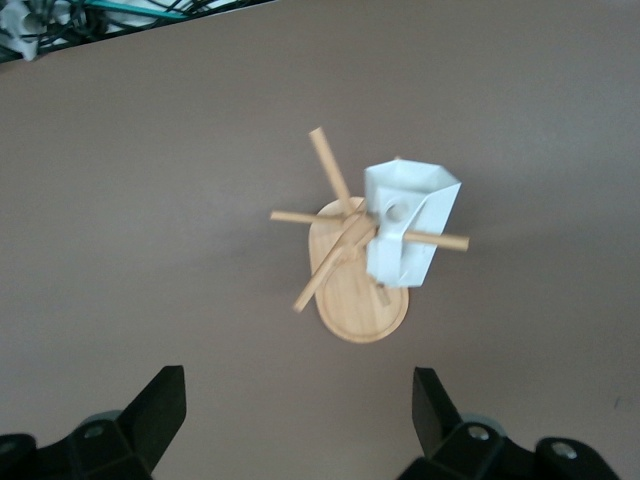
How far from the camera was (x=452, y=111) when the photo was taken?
0.559m

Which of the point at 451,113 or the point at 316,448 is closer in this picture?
the point at 451,113

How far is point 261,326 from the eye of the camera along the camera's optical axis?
1.976 feet

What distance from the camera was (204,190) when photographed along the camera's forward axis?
0.586 meters

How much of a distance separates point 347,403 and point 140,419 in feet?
1.767

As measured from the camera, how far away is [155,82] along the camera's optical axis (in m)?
0.574

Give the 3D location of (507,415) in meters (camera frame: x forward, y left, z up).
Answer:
(0.597, -0.286, -0.266)

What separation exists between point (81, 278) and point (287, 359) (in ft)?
1.146

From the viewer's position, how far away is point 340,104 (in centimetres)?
56.6

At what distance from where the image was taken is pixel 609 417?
59.0cm

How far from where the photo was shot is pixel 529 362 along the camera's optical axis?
58.8 centimetres

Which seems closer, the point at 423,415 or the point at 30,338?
the point at 423,415

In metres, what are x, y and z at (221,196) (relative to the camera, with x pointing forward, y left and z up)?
(0.586, 0.154, 0.072)

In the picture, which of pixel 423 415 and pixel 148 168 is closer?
pixel 423 415

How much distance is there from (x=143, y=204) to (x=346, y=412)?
0.452m

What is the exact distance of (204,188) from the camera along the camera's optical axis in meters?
0.586

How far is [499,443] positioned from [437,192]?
0.812ft

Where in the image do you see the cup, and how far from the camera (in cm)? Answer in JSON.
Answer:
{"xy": [410, 225], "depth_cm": 31.8}
